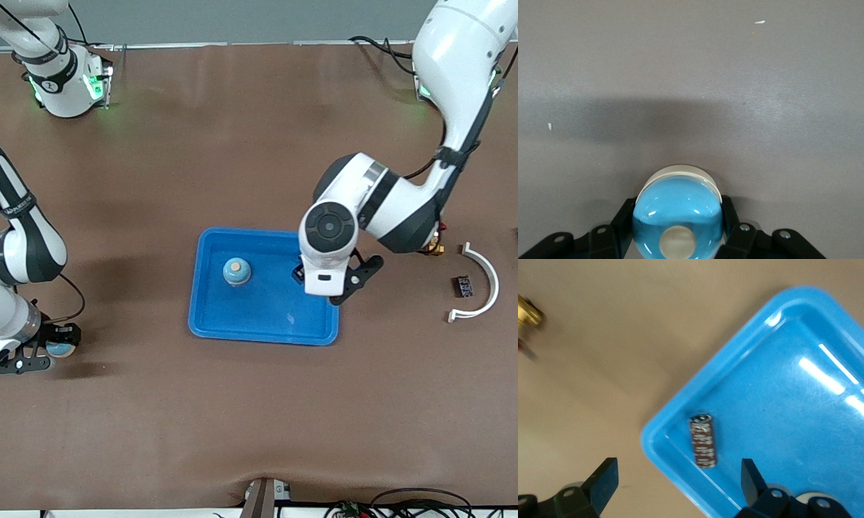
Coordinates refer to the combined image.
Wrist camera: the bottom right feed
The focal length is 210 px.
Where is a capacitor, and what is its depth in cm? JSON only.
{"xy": [703, 440], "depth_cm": 24.8}
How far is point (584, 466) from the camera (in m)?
0.34
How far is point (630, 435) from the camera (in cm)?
30.4
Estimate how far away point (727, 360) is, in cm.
21.3
